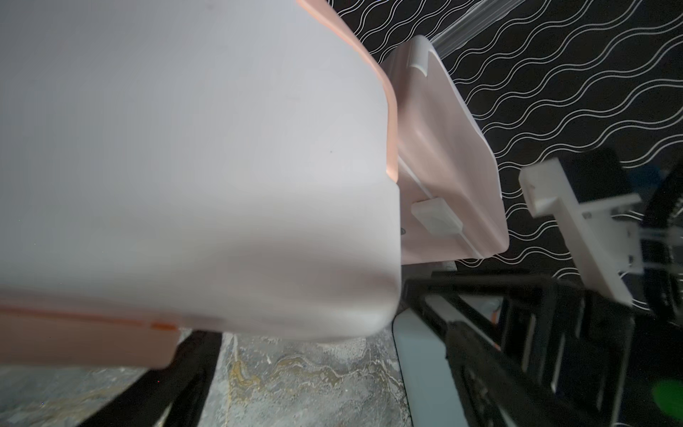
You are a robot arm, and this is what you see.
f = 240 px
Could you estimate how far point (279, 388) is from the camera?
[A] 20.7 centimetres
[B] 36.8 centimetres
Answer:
A
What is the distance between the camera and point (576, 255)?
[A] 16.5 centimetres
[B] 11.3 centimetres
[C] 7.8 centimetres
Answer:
A
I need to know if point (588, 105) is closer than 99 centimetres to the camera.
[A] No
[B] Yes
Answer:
B
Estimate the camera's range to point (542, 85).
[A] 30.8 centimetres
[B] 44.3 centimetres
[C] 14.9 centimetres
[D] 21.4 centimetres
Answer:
B
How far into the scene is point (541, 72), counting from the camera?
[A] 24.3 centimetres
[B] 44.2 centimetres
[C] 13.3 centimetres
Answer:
B
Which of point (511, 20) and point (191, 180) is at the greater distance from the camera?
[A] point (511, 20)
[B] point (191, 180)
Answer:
A
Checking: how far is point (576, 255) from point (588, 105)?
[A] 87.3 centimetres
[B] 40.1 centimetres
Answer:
B
